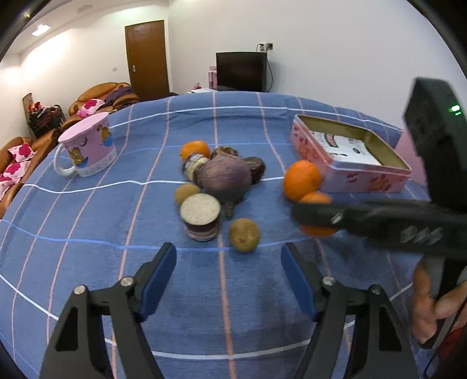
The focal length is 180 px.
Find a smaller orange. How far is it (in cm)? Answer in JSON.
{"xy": [195, 146], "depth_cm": 22.3}
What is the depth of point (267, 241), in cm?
15.5
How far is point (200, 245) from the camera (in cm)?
15.3
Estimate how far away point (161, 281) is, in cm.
8.1
